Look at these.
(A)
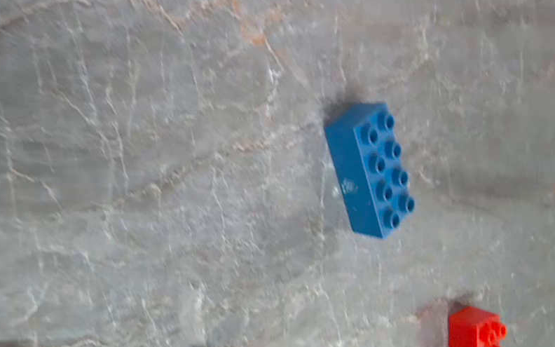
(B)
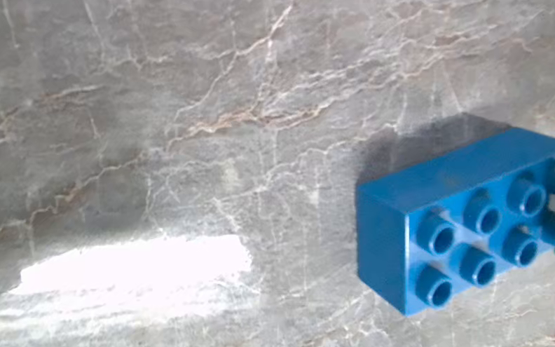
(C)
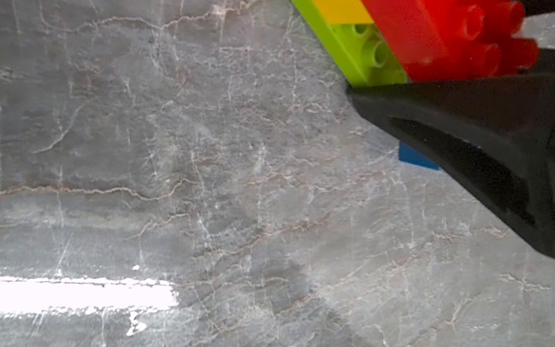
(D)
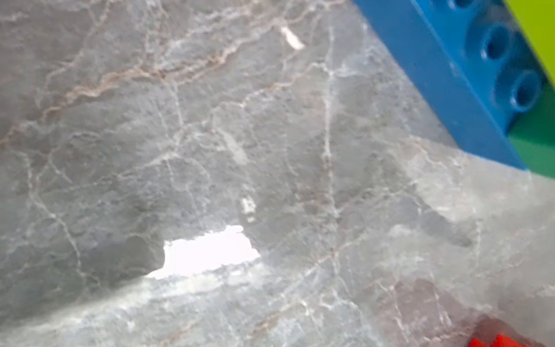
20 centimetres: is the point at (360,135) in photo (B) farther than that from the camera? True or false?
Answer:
false
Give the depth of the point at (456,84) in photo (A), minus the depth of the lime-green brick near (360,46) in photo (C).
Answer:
19.7 centimetres
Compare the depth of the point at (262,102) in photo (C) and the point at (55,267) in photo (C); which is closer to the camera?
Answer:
the point at (55,267) in photo (C)
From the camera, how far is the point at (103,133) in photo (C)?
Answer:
around 13.7 centimetres
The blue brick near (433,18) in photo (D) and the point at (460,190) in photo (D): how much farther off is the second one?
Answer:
around 5.0 centimetres
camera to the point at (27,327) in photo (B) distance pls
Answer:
around 10.9 centimetres
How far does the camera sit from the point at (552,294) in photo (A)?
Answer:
around 53.4 centimetres
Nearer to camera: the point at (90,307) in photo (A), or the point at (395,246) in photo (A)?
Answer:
the point at (90,307) in photo (A)
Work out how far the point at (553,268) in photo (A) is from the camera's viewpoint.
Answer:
around 53.1 centimetres
